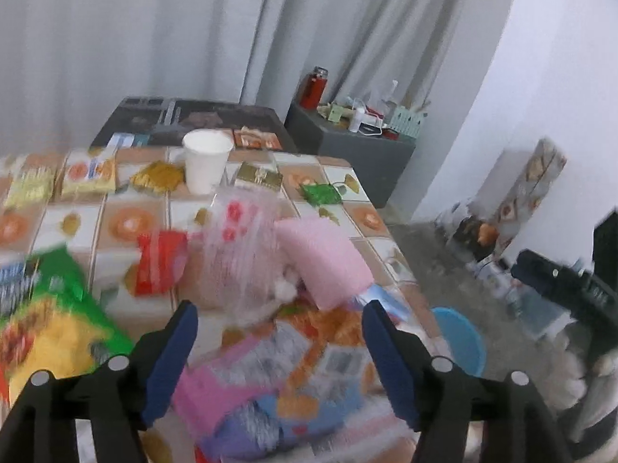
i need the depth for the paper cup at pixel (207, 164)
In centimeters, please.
It's about 39.2 cm away.
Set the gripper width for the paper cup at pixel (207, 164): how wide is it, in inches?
About 2.4 in, judging by the image.
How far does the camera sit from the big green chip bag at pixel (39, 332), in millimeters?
168 mm, roughly.
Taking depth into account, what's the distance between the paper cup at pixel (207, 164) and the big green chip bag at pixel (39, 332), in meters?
Best guess: 0.302 m.
